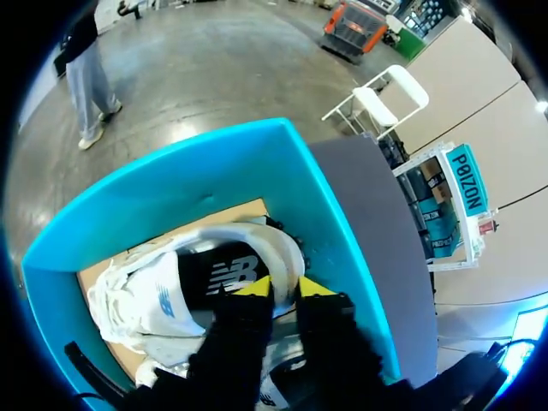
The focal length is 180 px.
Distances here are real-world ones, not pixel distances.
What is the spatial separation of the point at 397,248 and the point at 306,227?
27.6 cm

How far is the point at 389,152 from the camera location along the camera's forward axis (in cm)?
116.6

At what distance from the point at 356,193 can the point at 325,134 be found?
1.278 meters

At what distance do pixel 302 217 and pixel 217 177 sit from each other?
86mm

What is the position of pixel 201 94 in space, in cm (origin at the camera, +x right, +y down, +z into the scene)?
(-70.3, -97.1, 116.1)

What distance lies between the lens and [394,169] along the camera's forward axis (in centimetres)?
108.6

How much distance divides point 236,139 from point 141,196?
91 millimetres

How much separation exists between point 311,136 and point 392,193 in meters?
1.153

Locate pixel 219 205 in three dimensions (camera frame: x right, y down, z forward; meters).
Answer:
(-0.081, -0.006, 0.211)

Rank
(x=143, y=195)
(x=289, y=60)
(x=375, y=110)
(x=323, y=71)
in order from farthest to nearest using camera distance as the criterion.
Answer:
1. (x=323, y=71)
2. (x=289, y=60)
3. (x=375, y=110)
4. (x=143, y=195)

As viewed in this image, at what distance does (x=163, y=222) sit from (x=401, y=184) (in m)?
1.330

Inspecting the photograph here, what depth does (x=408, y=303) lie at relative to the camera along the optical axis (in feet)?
0.974

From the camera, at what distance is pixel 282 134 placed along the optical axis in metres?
0.134

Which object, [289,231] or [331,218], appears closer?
[331,218]

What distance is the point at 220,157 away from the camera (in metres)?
0.129

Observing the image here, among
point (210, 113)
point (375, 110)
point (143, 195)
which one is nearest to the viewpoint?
point (143, 195)

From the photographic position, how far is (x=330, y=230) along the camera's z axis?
133mm

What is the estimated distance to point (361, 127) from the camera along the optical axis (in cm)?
159.7

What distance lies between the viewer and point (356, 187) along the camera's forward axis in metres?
0.325

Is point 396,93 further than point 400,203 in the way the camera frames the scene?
Yes

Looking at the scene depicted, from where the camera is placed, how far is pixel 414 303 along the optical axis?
11.94 inches

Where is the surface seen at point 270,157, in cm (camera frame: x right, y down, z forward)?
(-1.4, -4.9, 16.3)

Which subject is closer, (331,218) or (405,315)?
(331,218)
